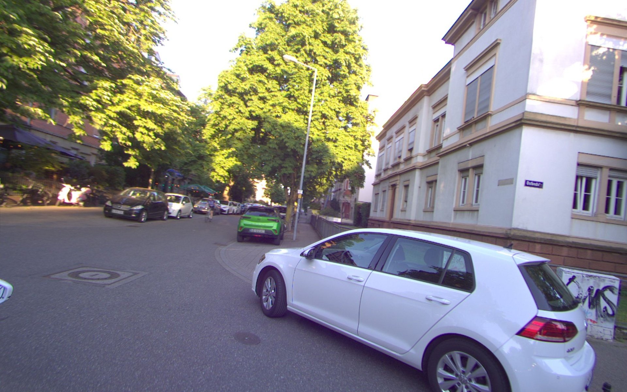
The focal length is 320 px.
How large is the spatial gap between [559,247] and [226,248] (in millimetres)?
10722

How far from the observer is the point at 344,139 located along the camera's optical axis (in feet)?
56.4

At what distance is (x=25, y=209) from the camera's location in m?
13.6

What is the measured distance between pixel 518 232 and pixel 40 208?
19.5 metres

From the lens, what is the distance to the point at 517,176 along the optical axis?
10.1 metres

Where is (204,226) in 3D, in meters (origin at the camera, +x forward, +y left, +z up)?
(18.02, 6.19, -1.18)

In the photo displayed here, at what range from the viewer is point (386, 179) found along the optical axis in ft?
90.2

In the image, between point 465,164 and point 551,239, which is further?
point 465,164

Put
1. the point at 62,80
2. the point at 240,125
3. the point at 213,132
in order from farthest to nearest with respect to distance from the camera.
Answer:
the point at 213,132
the point at 240,125
the point at 62,80

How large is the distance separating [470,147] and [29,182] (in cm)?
1992

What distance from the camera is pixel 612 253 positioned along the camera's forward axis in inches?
395

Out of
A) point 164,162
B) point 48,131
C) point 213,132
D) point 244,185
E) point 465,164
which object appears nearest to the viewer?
point 465,164

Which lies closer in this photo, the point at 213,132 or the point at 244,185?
the point at 213,132

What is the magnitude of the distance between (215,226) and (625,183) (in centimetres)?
1810

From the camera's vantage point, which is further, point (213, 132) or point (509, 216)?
point (213, 132)

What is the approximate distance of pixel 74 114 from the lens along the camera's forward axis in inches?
443

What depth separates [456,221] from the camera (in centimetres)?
1381

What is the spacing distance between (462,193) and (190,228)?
13.1 metres

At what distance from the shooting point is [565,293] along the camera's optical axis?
8.99 feet

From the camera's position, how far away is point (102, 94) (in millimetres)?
11952

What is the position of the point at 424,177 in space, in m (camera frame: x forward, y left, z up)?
(19.74, -6.71, 1.60)

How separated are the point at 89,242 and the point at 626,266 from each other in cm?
1570

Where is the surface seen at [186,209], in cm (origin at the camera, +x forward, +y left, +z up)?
(2106, 836, -29)
